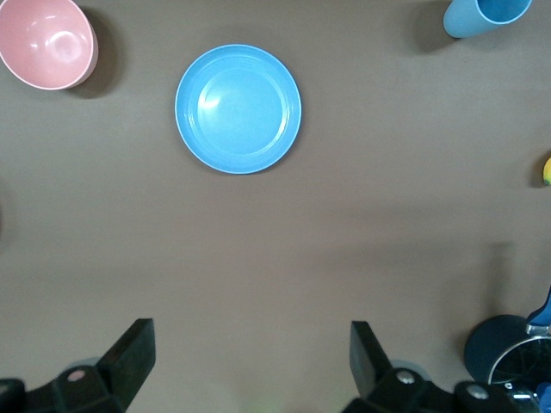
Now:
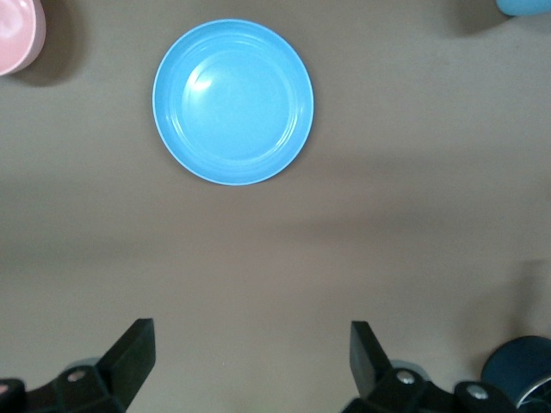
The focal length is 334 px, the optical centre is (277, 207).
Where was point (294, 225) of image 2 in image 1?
[289, 210]
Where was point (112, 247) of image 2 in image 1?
[137, 228]
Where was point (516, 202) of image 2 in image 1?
[479, 190]
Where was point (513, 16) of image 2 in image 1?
[459, 38]
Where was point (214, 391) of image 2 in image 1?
[221, 363]
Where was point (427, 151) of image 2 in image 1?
[398, 146]
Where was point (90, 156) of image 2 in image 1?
[124, 152]
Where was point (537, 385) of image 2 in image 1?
[507, 351]
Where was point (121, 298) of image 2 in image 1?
[143, 273]
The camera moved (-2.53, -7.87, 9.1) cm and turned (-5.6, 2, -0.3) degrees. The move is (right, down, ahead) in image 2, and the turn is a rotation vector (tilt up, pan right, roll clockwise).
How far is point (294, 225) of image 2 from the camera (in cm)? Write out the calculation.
Match in image 1: (289, 210)
Lens distortion: small
Corrected for the turn = (289, 210) rotated by (5.6, -2, 0.3) degrees = (277, 177)
Disparity in y = 177 - 225 = -48 px
Pixels from centre = 177 - 207 = -30 px
Depth = (focal length × move down - pixels from centre × move ahead) / disparity = (334 × (-7.87) - (-30) × 9.1) / (-48) = (-2628.58 - (-273)) / (-48) = -2355.58 / (-48) = 49.1 cm
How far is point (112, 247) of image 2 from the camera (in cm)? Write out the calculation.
Match in image 1: (137, 228)
Lens distortion: small
Corrected for the turn = (137, 228) rotated by (5.6, -2, 0.3) degrees = (123, 195)
Disparity in y = 195 - 247 = -52 px
Pixels from centre = 195 - 207 = -12 px
Depth = (focal length × move down - pixels from centre × move ahead) / disparity = (334 × (-7.87) - (-12) × 9.1) / (-52) = (-2628.58 - (-109.2)) / (-52) = -2519.38 / (-52) = 48.4 cm
